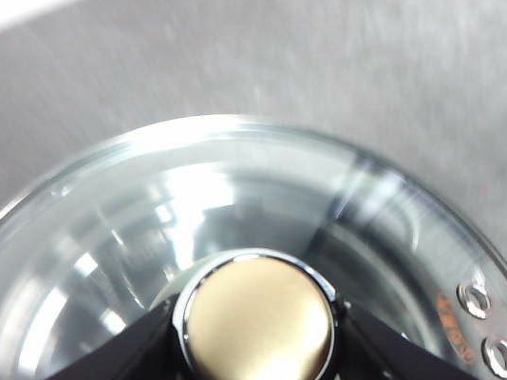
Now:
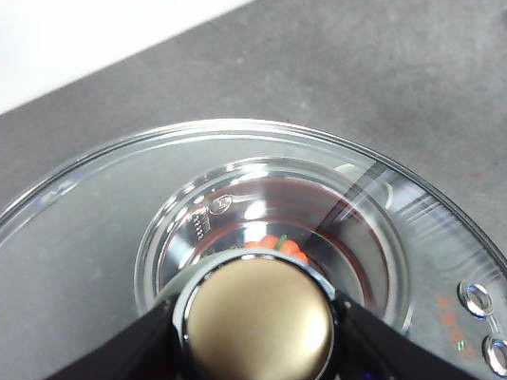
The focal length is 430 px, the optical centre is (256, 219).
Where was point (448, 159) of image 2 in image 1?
[446, 166]
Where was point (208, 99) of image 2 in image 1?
[126, 81]
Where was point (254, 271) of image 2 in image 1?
moved
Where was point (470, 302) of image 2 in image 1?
moved
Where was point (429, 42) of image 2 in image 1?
[405, 18]
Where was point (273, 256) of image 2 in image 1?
moved
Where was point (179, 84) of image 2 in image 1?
[85, 59]
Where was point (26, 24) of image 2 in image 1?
out of view
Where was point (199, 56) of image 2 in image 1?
[114, 23]
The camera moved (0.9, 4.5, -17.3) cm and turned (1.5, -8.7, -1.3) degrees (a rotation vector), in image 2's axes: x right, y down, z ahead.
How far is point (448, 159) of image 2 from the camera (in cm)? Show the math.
In image 1: (446, 166)
Lens distortion: small
With the camera's turn undone = (446, 166) rotated by (-1.5, 8.7, 1.3) degrees = (531, 179)
Shift in x = 531 - 448 = 83 px
Pixels from centre = 531 - 256 = 275 px
Depth = (focal length * move right - pixels from centre * move ahead) / shift = (430 * 0.9 - 275 * (-17.3)) / 83 = (387 - (-4757.5)) / 83 = 5144.5 / 83 = 62.0 cm
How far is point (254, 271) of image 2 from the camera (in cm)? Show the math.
In image 1: it moved, so can't triangulate
Depth by eye ≈ 11.6 cm
